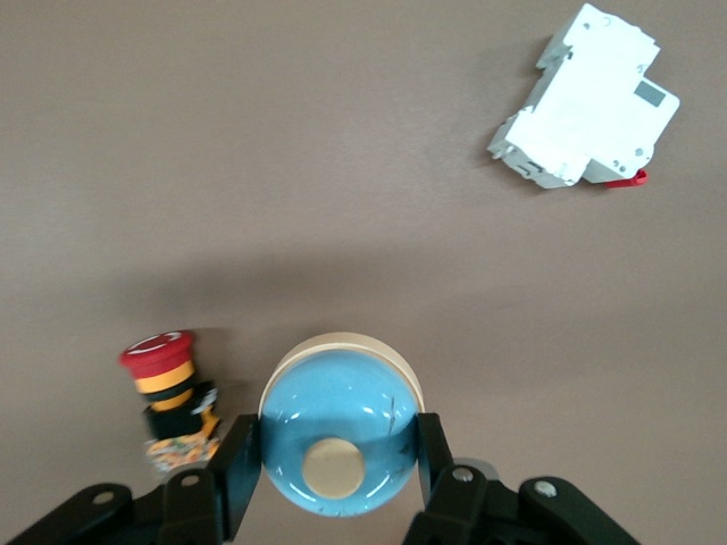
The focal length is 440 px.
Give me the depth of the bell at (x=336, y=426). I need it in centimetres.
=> roughly 14cm
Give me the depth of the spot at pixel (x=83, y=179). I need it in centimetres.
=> roughly 25cm
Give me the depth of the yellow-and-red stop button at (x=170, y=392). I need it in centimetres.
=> roughly 24cm
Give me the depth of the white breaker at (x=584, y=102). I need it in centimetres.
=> roughly 21cm
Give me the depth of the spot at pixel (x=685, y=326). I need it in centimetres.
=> roughly 26cm
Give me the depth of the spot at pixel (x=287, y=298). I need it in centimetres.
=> roughly 26cm
